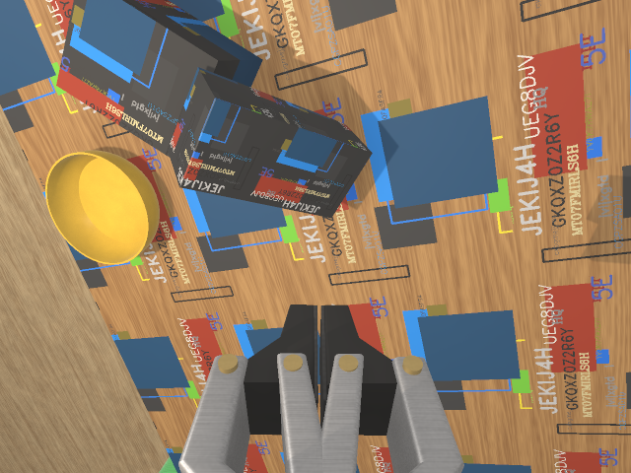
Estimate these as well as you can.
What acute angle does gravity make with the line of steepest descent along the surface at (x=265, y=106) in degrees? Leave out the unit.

0

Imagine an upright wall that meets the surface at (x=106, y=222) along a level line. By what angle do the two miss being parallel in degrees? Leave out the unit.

90

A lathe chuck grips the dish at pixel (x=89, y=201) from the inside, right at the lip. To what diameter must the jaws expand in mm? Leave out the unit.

97

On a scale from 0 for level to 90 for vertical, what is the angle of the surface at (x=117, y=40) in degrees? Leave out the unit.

0

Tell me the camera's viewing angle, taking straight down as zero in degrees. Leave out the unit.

27

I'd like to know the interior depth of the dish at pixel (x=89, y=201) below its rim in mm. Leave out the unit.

27

